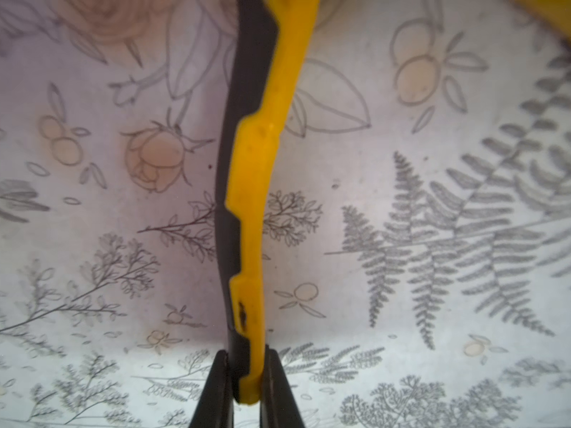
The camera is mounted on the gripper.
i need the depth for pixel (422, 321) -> 9.2 cm
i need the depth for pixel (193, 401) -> 10.3 cm
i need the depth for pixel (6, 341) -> 8.3 cm
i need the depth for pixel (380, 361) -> 9.9 cm
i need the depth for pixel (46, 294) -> 7.5 cm
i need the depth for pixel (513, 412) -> 11.7 cm
